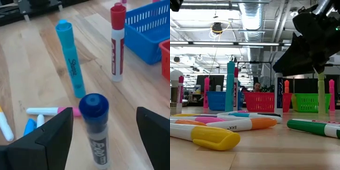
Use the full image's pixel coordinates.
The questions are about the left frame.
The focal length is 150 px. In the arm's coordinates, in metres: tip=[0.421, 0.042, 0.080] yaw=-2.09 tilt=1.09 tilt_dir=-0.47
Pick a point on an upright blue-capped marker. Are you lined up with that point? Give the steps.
Upright blue-capped marker: pixel (94, 123)
Spot straight below the gripper: (104, 111)
Error right in the image ≈ -0.007 m
Error up in the image ≈ -0.014 m
Image right, in the arm's axes = (cos(yaw), sin(yaw)) = (cos(-2.09), sin(-2.09)) = (-0.496, -0.868)
Image up, in the arm's axes = (-sin(yaw), cos(yaw)) = (0.868, -0.496)
Move = error right * image right + error up * image up = -0.007 * (-0.496, -0.868) + (-0.014) * (0.868, -0.496) = (-0.009, 0.013) m
Goal = tip + move = (0.421, 0.042) + (-0.009, 0.013) = (0.412, 0.055) m
Distance to move = sqrt((-0.009)^2 + 0.013^2) = 0.016 m
Lined up (within 0.02 m)? 0.016 < 0.02, so yes
